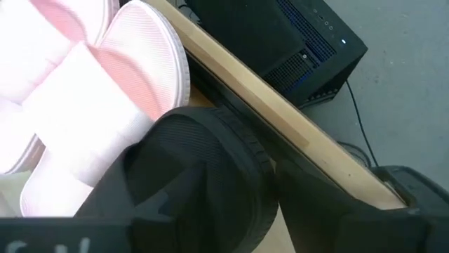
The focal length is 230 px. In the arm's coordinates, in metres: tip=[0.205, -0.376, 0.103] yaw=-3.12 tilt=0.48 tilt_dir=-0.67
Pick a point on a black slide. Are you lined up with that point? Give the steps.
Black slide: pixel (203, 175)
Going straight down, the gripper lands at: (244, 167)
Offset right in the image: about -0.009 m
Offset up in the image: about 0.001 m
Image right, in the arm's axes = (cos(yaw), sin(yaw)) = (cos(-3.12), sin(-3.12)) = (-1.000, -0.022)
Image up, in the arm's axes = (-sin(yaw), cos(yaw)) = (0.022, -1.000)
Move = offset right * image right + offset up * image up = -0.009 * (-1.000, -0.022) + 0.001 * (0.022, -1.000) = (0.009, -0.001) m
Target = tip + move = (0.205, -0.376) + (0.009, -0.001) = (0.214, -0.377) m
Length of the move = sqrt(0.009^2 + (-0.001)^2) = 0.009 m
Lined up (within 0.02 m)? 0.009 < 0.02, so yes
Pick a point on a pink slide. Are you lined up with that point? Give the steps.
Pink slide: pixel (92, 105)
Going straight down, the gripper lands at: (244, 167)
Offset right in the image: about -0.115 m
Offset up in the image: about 0.031 m
Image right, in the arm's axes = (cos(yaw), sin(yaw)) = (cos(-3.12), sin(-3.12)) = (-1.000, -0.022)
Image up, in the arm's axes = (-sin(yaw), cos(yaw)) = (0.022, -1.000)
Move = offset right * image right + offset up * image up = -0.115 * (-1.000, -0.022) + 0.031 * (0.022, -1.000) = (0.116, -0.028) m
Target = tip + move = (0.205, -0.376) + (0.116, -0.028) = (0.321, -0.404) m
Length of the move = sqrt(0.116^2 + (-0.028)^2) = 0.119 m
Lined up (within 0.02 m)? 0.119 >= 0.02, so no
